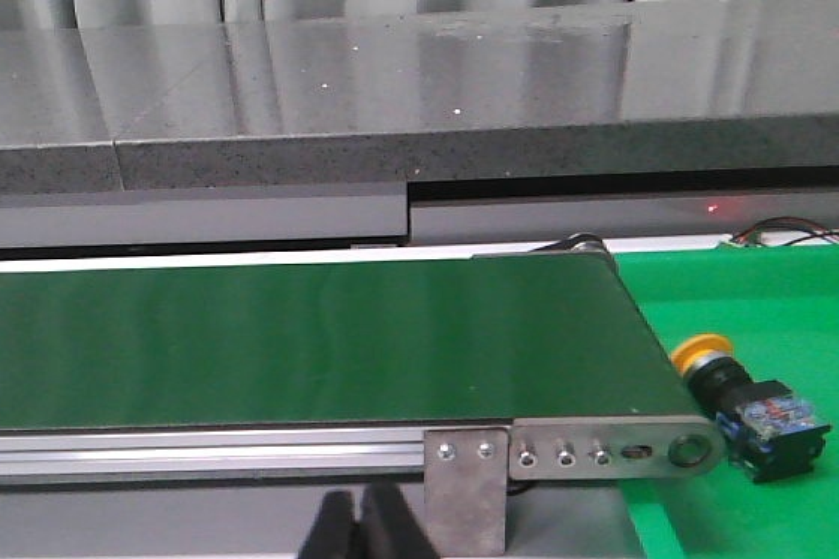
**In a list sorted by increasing x-coordinate, would an object exactly at the image centre come before or after the green tray at (743,553)?
A. after
B. before**
B

**If you covered the left half of this photo with your hand, would most of the green tray at (743,553) still be visible?
A. yes
B. no**
A

